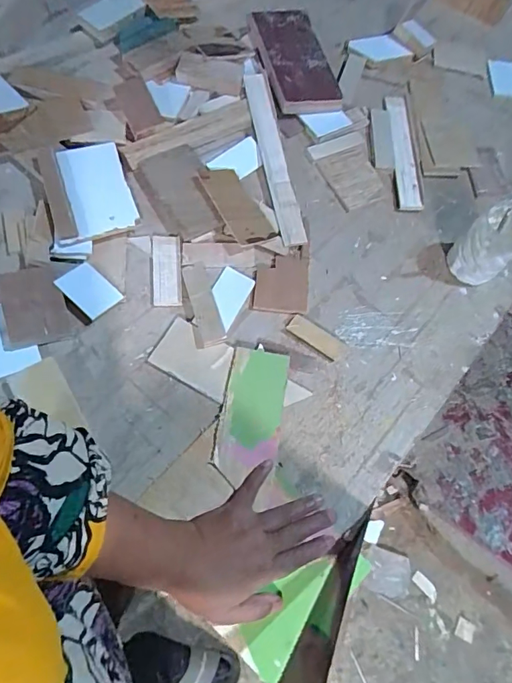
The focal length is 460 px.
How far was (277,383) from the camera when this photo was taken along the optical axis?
0.52 metres

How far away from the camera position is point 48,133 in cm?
58.7

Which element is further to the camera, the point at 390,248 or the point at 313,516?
the point at 390,248

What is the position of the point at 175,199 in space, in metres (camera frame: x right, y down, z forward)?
(-0.099, -0.175, 0.569)

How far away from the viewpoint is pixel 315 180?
62.7 cm

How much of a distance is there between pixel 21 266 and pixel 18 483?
1.079 ft

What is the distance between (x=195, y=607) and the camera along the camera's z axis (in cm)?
40.9

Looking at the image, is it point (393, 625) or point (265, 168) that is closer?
point (265, 168)

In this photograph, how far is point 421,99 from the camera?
0.70 m

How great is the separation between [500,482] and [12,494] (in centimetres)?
109.3

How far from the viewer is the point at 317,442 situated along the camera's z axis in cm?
50.6

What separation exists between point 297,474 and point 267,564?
0.312 feet

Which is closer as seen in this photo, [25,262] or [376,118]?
[25,262]

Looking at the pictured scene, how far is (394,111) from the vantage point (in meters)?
0.68

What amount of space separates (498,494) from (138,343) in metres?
0.94

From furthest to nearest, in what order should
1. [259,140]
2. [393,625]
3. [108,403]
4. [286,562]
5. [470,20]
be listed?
[393,625] → [470,20] → [259,140] → [108,403] → [286,562]

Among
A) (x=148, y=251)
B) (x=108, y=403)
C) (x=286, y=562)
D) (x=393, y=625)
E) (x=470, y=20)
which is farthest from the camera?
(x=393, y=625)

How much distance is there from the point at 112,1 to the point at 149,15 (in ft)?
0.23

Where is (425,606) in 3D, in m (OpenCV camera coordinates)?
(0.392, 0.613, 1.069)

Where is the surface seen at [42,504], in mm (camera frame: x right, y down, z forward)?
(-139, 106, 299)

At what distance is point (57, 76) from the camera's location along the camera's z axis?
0.64 m

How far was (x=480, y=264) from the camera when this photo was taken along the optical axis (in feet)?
1.81
